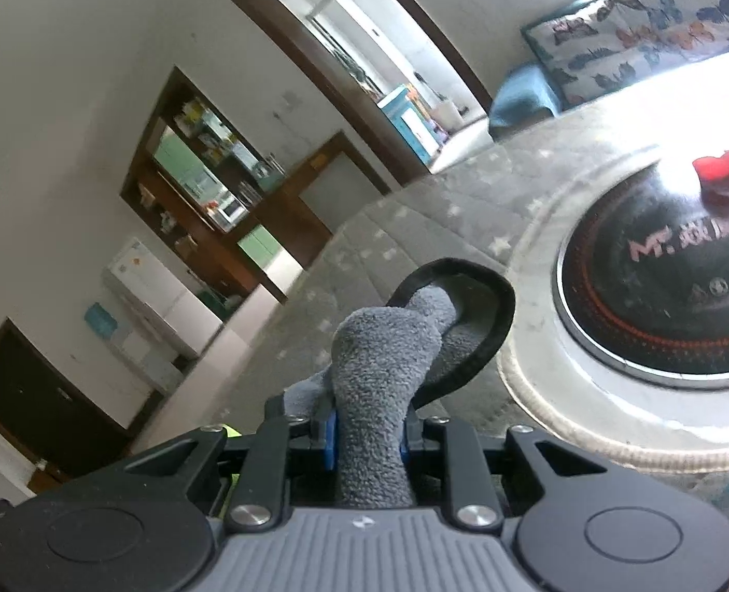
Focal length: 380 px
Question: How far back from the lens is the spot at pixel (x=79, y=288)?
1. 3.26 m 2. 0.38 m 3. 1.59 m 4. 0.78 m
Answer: 1.

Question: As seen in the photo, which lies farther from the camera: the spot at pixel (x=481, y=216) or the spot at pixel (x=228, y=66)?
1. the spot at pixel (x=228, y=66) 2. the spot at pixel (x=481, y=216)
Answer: 1.

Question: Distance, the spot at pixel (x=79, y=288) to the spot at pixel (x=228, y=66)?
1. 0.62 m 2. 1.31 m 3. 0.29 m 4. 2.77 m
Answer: 4.

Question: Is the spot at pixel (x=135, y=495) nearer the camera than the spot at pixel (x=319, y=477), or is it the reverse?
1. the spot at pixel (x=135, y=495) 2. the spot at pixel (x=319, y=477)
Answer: 1.

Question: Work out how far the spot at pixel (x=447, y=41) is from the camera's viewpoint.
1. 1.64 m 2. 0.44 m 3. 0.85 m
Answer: 1.

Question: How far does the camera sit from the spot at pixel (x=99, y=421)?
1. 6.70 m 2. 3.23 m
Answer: 2.

